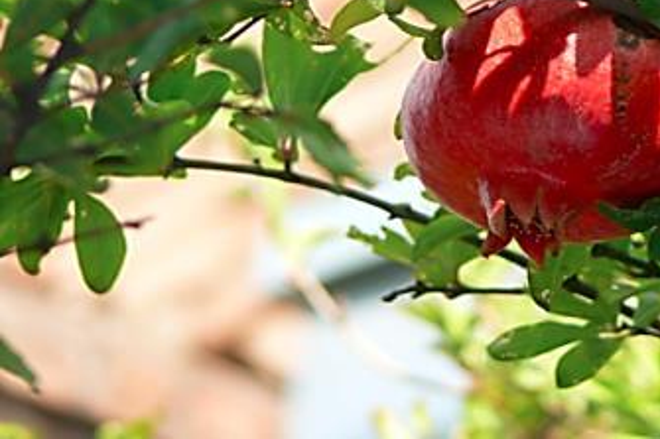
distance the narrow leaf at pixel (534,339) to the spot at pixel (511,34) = 20.2 centimetres
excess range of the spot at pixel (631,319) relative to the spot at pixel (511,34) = 21.9 centimetres
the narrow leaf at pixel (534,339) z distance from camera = 111.7 centimetres
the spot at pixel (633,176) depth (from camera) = 94.7 centimetres
